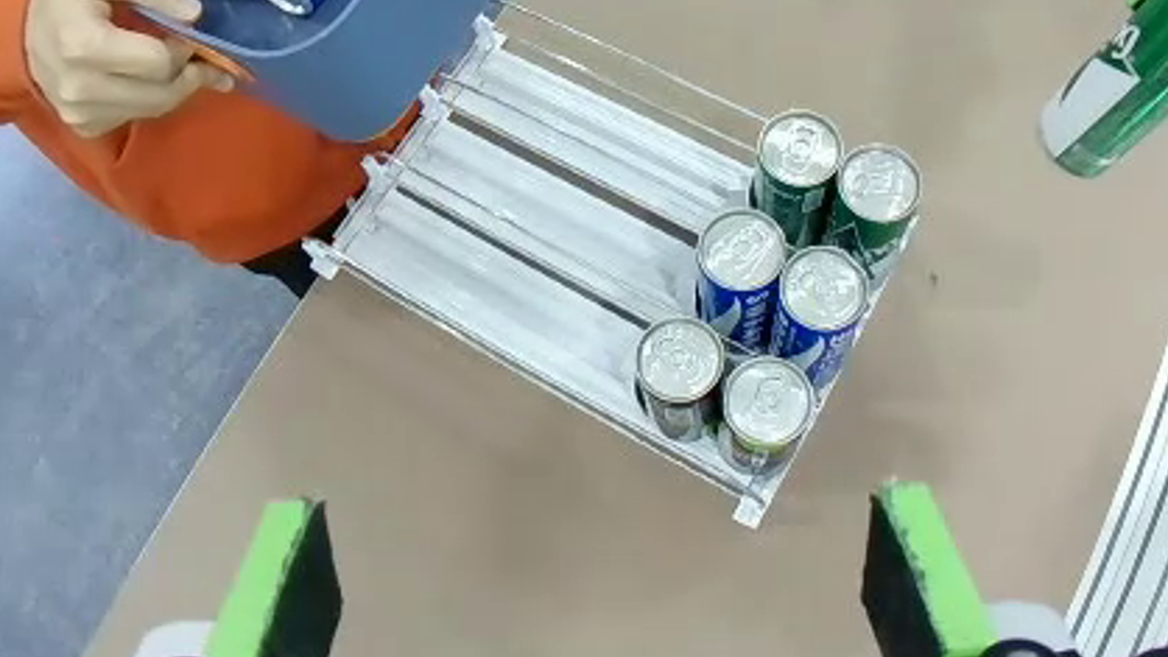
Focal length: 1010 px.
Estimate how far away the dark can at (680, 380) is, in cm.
57.7
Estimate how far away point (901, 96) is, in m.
0.769
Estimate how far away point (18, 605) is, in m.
1.500
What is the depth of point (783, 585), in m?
0.625
